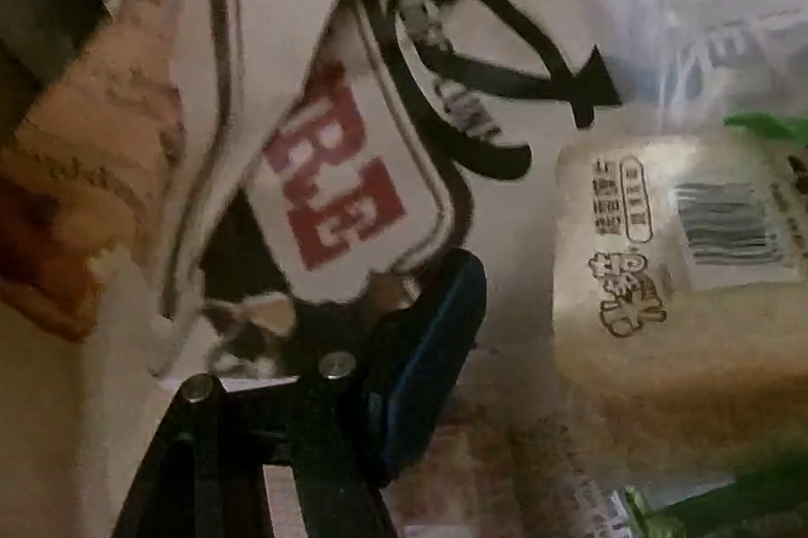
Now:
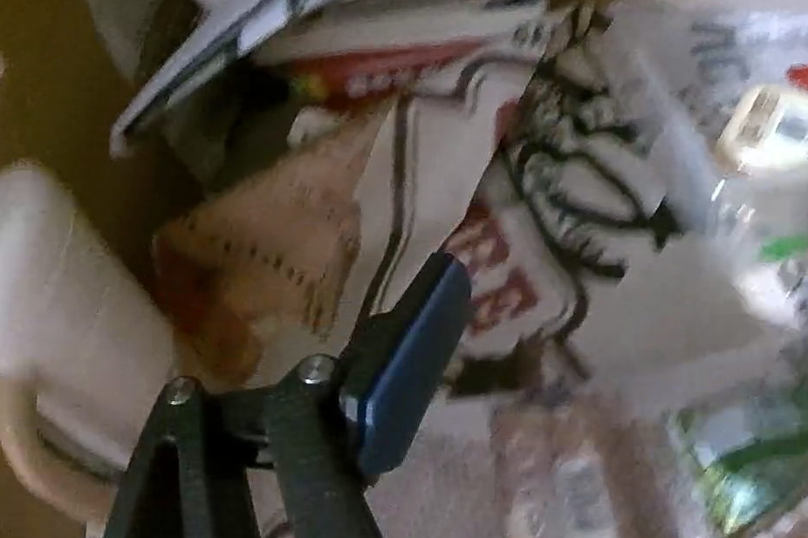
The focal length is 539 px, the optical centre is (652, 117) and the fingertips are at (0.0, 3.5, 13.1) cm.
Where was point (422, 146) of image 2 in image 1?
out of view
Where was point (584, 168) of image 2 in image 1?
[480, 10]
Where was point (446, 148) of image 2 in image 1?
out of view
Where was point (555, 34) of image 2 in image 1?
out of view
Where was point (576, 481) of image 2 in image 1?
out of view
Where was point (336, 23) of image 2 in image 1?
out of view
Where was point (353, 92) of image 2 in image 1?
out of view
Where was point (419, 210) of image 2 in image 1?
[247, 84]
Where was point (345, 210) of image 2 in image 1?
[161, 96]
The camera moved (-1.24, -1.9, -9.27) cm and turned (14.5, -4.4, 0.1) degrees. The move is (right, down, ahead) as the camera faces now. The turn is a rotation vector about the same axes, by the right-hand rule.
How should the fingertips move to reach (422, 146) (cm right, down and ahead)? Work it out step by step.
Match in image 1: out of view, so can't triangulate
Depth ≈ 24.9 cm
Right of the camera ≈ -11.4 cm
Down from the camera ≈ 1.4 cm
From the fingertips = (right, down, depth) - fingertips = (-11.4, 1.4, 24.9) - (0.0, 3.5, 13.1) = (-11.4, -2.1, 11.8) cm
Is that point where the fingertips would close? no
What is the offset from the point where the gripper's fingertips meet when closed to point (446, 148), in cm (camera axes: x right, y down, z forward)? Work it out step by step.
Match in image 1: out of view, so can't triangulate
Depth ≈ 25.3 cm
Right of the camera ≈ -10.2 cm
Down from the camera ≈ 1.5 cm
From the fingertips = (right, down, depth) - fingertips = (-10.2, 1.5, 25.3) - (0.0, 3.5, 13.1) = (-10.2, -2.0, 12.2) cm
Is that point where the fingertips would close? no
